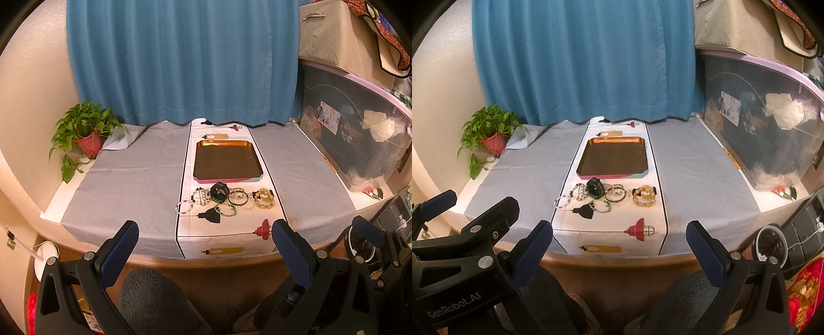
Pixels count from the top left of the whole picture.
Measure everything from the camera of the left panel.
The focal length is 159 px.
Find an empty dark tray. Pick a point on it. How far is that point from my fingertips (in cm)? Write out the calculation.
Where the fingertips would meet: at (204, 216), depth ~ 13.1 cm
Empty dark tray: at (227, 160), depth ~ 64.4 cm
Forward = object depth - fingertip depth = 64.4 - 13.1 = 51.3 cm
Right of the fingertips ~ 9.2 cm
Down from the fingertips ~ -9.2 cm
Total distance = sqrt(forward**2 + right**2 + down**2) = sqrt(51.3**2 + 9.2**2 + (-9.2)**2) = 52.9 cm
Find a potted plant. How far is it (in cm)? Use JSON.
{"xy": [86, 134], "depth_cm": 63.7}
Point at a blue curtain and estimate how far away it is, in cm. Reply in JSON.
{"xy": [180, 59], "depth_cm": 62.8}
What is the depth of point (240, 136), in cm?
79.0
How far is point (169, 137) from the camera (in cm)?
81.6
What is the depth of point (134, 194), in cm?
53.5
